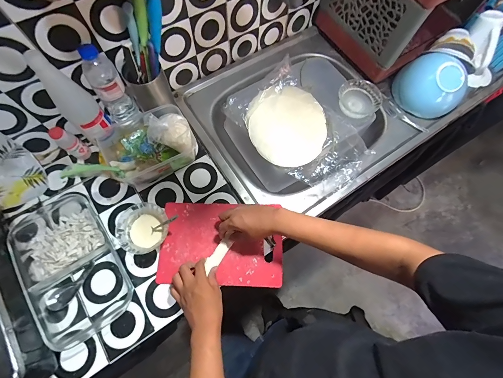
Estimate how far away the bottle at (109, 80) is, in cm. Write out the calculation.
Endpoints: (84, 44), (130, 124)
Physical size ≈ 20.7 cm
Size in the image = √((130 - 84)² + (124 - 44)²) = 92 px
Focal length ≈ 250 px
Depth = focal length · physical size / size in the image = 250 · 20.7 / 92 = 56.2 cm
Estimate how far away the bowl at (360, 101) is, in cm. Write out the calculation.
Endpoints: (338, 99), (382, 99)
Physical size ≈ 11.8 cm
Size in the image = 382 - 338 = 44 px
Depth = focal length · physical size / size in the image = 250 · 11.8 / 44 = 67.0 cm
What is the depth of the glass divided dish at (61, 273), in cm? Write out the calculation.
Endpoints: (39, 208), (98, 332)
Physical size ≈ 29.8 cm
Size in the image = √((98 - 39)² + (332 - 208)²) = 137 px
Depth = focal length · physical size / size in the image = 250 · 29.8 / 137 = 54.4 cm
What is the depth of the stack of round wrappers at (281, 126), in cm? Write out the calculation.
Endpoints: (246, 126), (326, 126)
Physical size ≈ 20.4 cm
Size in the image = 326 - 246 = 80 px
Depth = focal length · physical size / size in the image = 250 · 20.4 / 80 = 63.8 cm
